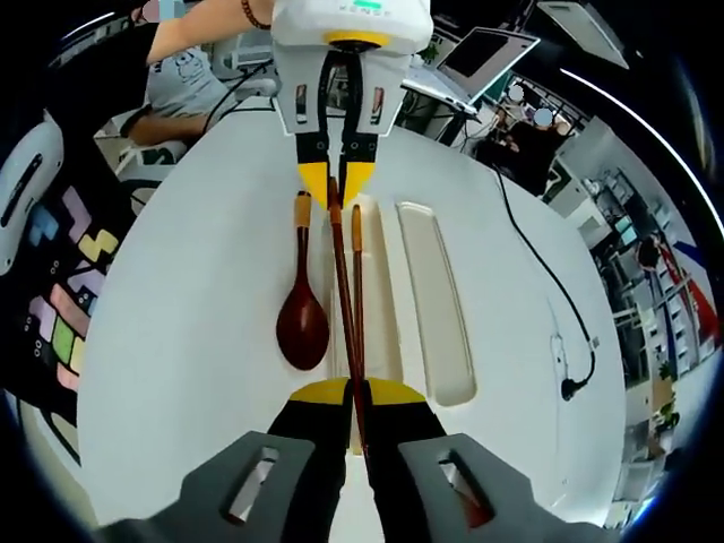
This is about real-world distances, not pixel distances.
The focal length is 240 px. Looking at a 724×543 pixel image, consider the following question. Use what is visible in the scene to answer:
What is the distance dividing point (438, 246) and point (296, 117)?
215 millimetres

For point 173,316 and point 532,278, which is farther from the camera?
point 532,278

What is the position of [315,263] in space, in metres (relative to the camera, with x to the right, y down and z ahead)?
(-0.040, -0.007, 0.216)

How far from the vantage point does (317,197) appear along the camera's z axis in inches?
6.78

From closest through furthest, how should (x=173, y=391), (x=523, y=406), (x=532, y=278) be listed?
(x=173, y=391), (x=523, y=406), (x=532, y=278)

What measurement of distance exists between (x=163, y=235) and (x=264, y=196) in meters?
0.119

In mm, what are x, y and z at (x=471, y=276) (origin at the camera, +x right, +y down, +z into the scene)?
(138, 7, 271)

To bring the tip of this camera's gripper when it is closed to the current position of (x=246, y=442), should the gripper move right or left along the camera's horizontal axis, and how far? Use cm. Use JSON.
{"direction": "left", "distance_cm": 4.3}

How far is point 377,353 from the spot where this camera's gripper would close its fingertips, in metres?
0.062

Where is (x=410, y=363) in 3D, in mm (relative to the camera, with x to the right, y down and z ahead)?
(45, 81, 193)

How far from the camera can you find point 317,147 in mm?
143

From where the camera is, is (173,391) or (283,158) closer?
(173,391)

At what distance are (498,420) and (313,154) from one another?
0.299m

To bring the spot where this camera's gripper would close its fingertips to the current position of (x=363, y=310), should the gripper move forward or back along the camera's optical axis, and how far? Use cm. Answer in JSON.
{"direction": "forward", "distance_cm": 7.6}

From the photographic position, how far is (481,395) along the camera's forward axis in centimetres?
19.4

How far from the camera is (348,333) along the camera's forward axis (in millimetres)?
142

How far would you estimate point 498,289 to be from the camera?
0.910ft

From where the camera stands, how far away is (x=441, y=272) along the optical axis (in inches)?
10.14

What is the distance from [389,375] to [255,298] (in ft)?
0.414

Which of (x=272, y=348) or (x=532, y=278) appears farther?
(x=532, y=278)

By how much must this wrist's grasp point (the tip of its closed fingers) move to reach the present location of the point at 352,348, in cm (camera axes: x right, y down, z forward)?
(-1.5, -0.9, 0.8)

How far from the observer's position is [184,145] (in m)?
0.426

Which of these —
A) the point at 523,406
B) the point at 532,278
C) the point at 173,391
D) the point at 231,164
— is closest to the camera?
the point at 173,391

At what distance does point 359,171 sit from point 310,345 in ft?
0.427

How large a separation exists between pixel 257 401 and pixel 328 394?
0.096m

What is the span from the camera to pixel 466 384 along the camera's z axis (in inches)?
7.67

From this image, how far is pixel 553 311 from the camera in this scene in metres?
0.303
